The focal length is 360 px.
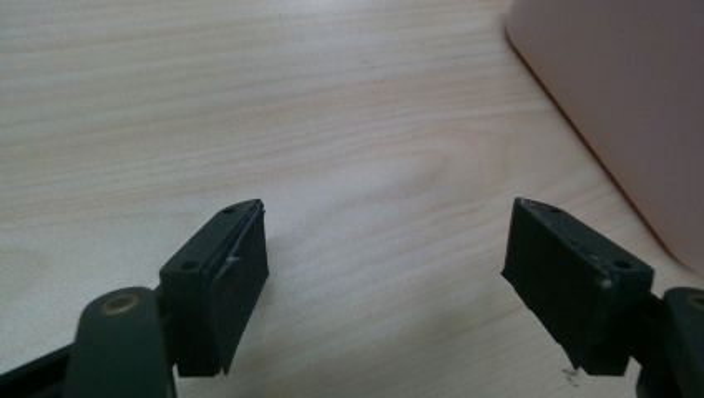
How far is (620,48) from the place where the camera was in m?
0.133

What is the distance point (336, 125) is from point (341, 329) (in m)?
0.074

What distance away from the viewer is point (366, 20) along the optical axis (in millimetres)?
159

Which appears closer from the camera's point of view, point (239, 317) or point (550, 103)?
point (239, 317)

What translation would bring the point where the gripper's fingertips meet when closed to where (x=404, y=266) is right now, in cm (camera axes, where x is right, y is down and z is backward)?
(0.9, 1.6, -1.3)

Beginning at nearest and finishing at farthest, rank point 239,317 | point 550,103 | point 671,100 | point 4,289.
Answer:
point 239,317, point 4,289, point 671,100, point 550,103

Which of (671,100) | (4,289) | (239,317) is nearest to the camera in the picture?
(239,317)

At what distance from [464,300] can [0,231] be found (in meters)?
0.149

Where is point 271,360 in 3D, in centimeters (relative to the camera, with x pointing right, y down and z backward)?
(-2.5, 4.9, -10.9)

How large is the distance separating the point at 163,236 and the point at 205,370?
62 millimetres

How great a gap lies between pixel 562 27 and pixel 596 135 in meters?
0.047

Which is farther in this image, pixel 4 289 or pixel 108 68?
pixel 108 68

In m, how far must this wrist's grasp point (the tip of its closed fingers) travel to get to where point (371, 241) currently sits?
0.015

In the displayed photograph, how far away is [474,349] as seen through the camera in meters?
0.121

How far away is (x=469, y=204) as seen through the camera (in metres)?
0.138

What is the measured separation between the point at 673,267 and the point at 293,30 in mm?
182

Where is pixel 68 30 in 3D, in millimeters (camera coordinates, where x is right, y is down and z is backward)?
(-106, -63, -133)

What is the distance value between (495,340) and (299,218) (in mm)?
79

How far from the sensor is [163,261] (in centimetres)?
11.4

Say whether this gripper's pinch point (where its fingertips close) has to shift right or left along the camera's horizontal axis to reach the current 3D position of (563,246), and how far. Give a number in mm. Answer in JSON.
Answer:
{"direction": "right", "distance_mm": 35}

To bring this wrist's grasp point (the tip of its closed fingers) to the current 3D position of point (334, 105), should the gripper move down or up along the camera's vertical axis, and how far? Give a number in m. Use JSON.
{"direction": "up", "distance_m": 0.045}

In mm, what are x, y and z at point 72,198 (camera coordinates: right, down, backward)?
(-90, 0, -115)

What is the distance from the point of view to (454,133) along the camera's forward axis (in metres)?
0.147

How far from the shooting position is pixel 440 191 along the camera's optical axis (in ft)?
0.452

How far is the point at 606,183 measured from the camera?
0.152 m

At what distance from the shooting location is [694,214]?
12.9 centimetres

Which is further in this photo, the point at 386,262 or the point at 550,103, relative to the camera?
the point at 550,103
